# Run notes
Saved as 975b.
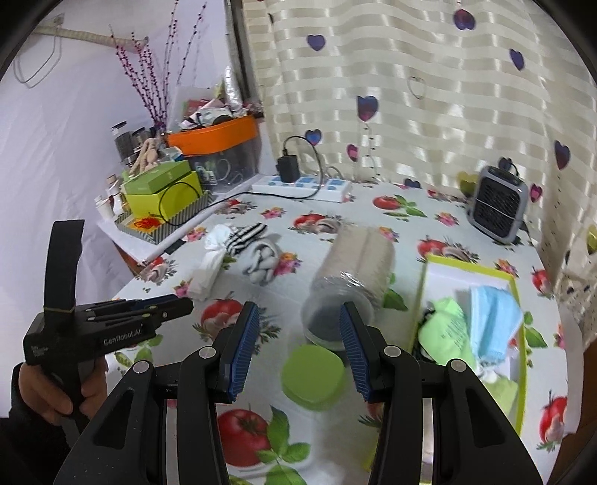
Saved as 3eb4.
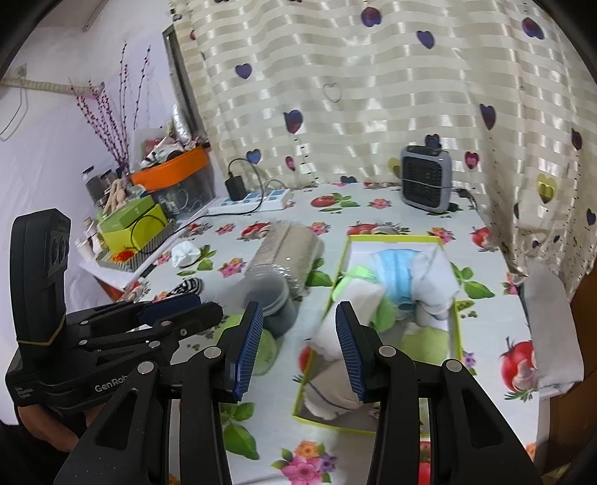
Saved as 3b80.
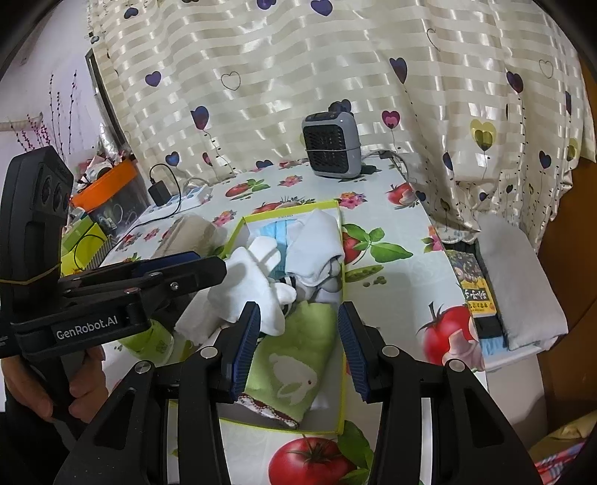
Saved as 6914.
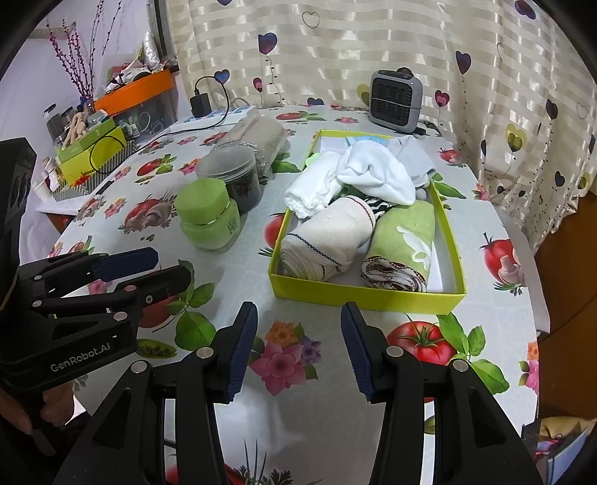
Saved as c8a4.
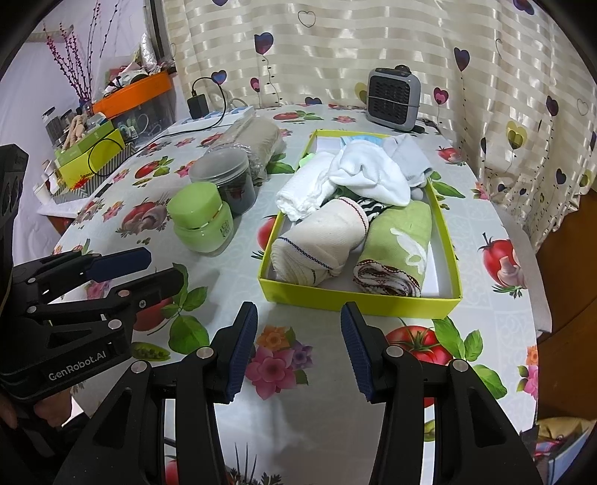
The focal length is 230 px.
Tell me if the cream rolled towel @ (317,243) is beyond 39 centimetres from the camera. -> No
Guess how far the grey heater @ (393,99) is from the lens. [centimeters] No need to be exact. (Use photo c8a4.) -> That's 36 centimetres.
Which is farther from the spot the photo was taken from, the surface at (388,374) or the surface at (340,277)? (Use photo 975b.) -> the surface at (340,277)
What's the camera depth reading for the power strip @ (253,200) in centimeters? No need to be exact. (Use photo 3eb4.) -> About 61 centimetres.
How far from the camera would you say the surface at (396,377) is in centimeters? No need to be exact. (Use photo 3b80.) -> That's 6 centimetres.
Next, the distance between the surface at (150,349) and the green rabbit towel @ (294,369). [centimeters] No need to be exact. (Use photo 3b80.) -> It's about 17 centimetres.
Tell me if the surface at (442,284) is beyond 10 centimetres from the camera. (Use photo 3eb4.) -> Yes
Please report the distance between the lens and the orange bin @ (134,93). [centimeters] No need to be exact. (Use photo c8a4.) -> Looks like 41 centimetres.
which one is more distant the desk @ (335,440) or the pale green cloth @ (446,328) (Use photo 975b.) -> The pale green cloth lies farther out.
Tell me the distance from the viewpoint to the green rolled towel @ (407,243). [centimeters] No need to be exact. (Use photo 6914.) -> The depth is 16 centimetres.
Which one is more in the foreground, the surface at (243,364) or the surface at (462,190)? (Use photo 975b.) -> That's the surface at (243,364).
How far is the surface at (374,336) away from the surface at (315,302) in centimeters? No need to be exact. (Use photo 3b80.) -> roughly 12 centimetres
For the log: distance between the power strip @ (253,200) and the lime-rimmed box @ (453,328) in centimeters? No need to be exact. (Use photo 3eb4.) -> Around 55 centimetres, point to point.
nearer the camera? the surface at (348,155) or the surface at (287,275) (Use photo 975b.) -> The surface at (287,275) sits closer.
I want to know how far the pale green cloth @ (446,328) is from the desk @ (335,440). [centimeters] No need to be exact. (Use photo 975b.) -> About 16 centimetres apart.
